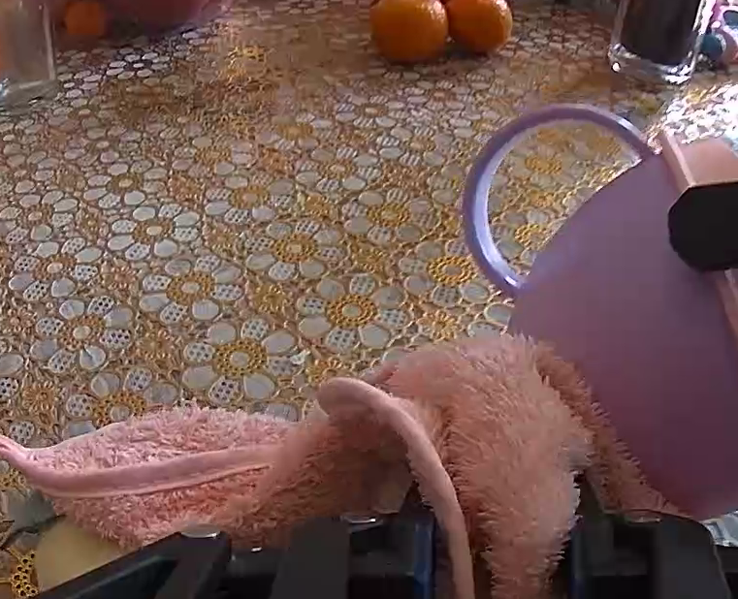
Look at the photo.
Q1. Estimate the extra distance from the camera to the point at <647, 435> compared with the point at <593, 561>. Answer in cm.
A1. 6.5

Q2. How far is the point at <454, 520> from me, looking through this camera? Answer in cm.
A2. 10.7

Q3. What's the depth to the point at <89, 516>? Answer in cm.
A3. 18.6

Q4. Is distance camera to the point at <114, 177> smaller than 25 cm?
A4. no

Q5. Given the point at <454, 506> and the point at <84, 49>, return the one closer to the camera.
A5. point at <454, 506>

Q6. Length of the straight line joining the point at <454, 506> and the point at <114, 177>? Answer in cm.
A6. 29.6

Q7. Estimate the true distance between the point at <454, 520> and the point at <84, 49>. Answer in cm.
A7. 47.7

